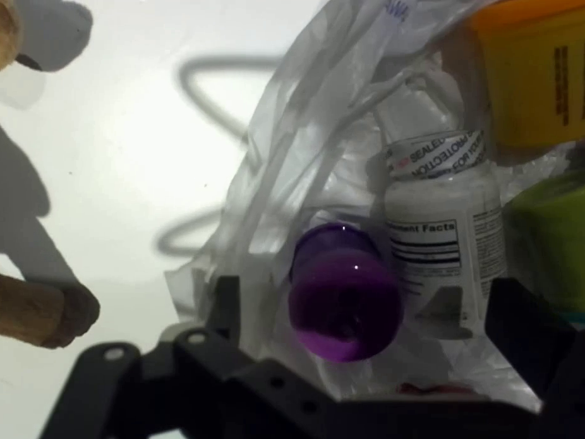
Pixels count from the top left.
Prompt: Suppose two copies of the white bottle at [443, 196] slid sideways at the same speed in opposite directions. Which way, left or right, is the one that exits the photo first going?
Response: right

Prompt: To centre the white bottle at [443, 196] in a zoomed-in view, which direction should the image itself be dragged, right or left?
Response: left

